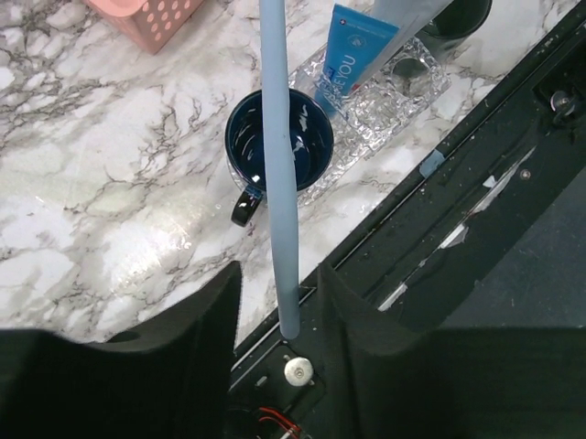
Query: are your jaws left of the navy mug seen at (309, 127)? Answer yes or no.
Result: yes
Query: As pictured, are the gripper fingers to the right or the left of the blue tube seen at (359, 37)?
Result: left
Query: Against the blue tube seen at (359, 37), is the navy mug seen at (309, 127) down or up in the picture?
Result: down
